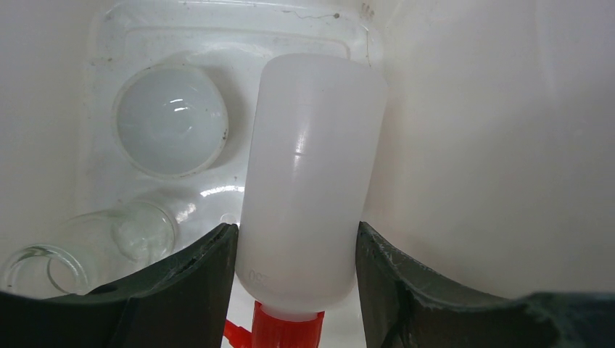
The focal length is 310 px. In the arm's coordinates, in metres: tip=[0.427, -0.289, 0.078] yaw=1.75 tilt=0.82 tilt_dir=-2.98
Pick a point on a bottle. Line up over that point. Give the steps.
Bottle: at (321, 105)
Going straight down, the gripper lands at: (296, 227)
Offset right in the image ~ 0.011 m
Offset up in the image ~ 0.053 m
Image right, in the arm's axes = (cos(yaw), sin(yaw)) = (cos(1.75), sin(1.75)) = (-0.178, 0.984)
Image up, in the arm's axes = (-sin(yaw), cos(yaw)) = (-0.984, -0.178)
Move = offset right * image right + offset up * image up = 0.011 * (-0.178, 0.984) + 0.053 * (-0.984, -0.178) = (-0.054, 0.001) m
New position = tip + move = (0.427, -0.289) + (-0.054, 0.001) = (0.373, -0.288) m
Distance to move = sqrt((-0.054)**2 + 0.001**2) = 0.054 m
Lined up before the move (within 0.02 m)? 0.054 >= 0.02, so no
